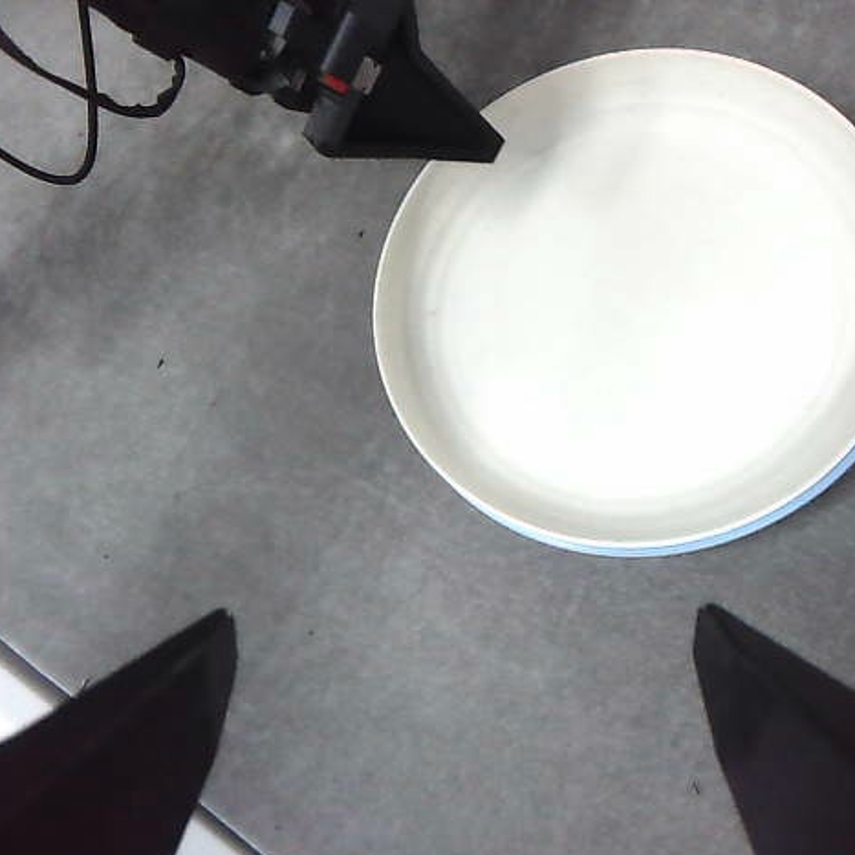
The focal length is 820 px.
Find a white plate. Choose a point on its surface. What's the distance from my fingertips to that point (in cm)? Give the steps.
Where the fingertips would meet: at (471, 635), depth: about 12.3 cm
White plate: at (647, 321), depth: about 33.9 cm
Ahead = object depth - fingertip depth = 33.9 - 12.3 = 21.6 cm
Right of the fingertips: about 7.4 cm
Down from the fingertips: about -7.7 cm
Total distance = sqrt(ahead^2 + right^2 + down^2) = sqrt(21.6^2 + 7.4^2 + (-7.7)^2) = 24.1 cm
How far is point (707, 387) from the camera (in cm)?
32.3
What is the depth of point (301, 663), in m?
0.345
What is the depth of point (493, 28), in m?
0.419
